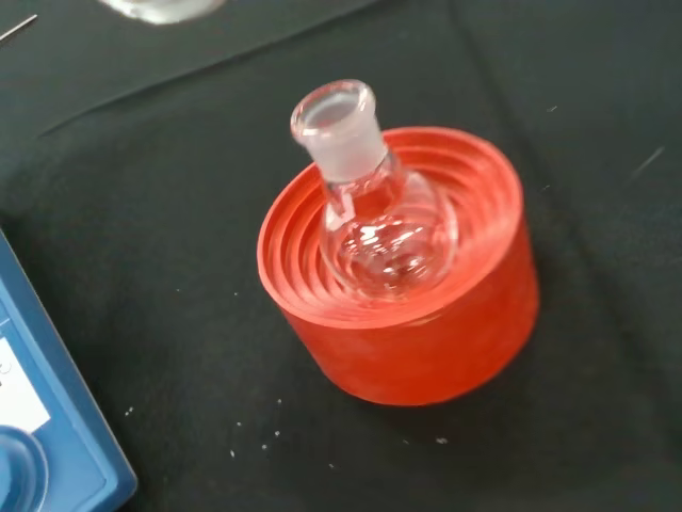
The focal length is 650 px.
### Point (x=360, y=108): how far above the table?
93 millimeters

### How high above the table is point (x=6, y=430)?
43 millimeters

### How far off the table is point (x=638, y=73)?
0 millimeters

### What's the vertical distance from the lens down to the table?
204 millimeters

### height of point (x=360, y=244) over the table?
48 millimeters

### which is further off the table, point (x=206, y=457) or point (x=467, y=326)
point (x=467, y=326)

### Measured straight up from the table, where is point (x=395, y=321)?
49 millimeters

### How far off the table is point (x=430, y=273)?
35 millimeters

